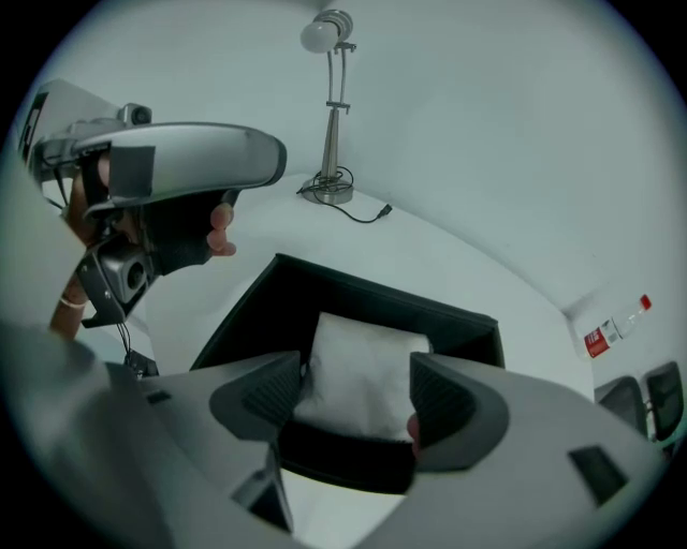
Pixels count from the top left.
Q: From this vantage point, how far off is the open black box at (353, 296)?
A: The camera is 12.9 centimetres from the open black box at (353, 296).
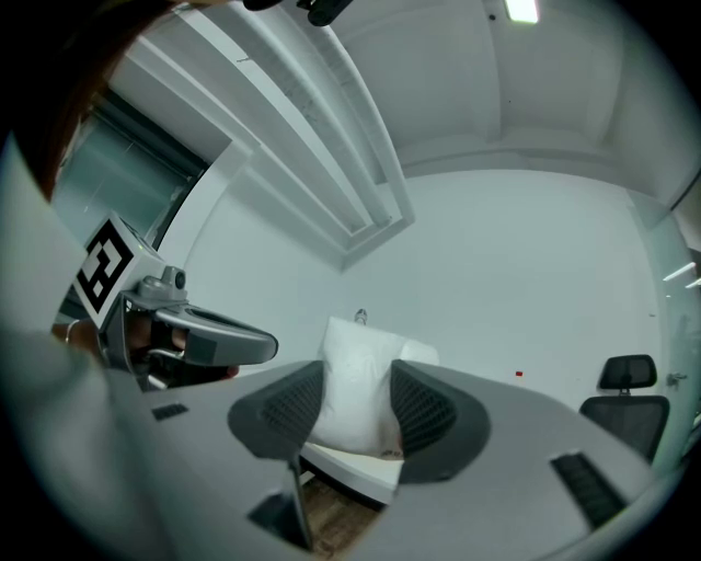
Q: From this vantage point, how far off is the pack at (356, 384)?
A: The camera is 10.5 centimetres from the pack at (356, 384).
